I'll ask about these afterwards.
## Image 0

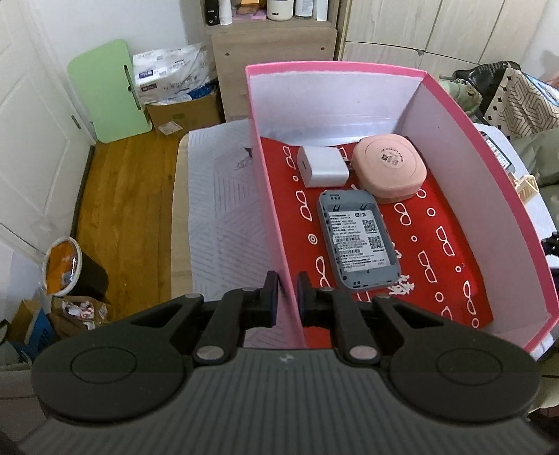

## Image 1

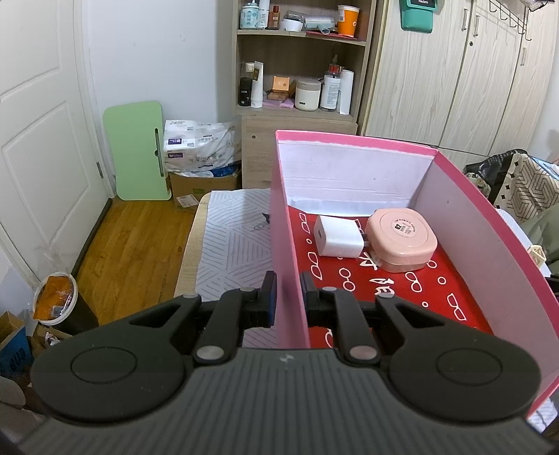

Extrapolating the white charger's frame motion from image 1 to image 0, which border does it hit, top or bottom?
top
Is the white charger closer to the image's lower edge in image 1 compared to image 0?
yes
